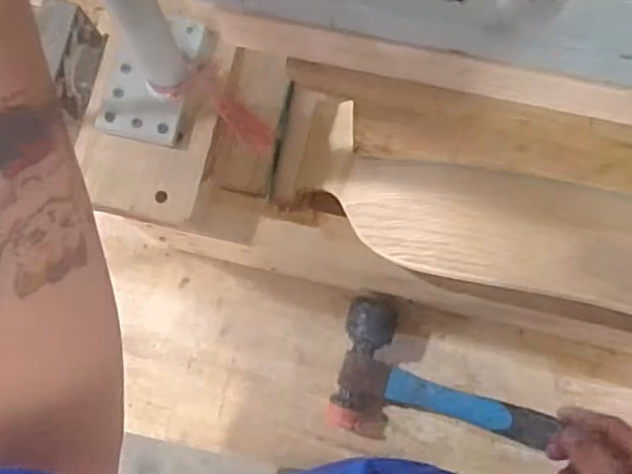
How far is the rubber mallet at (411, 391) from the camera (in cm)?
62.6
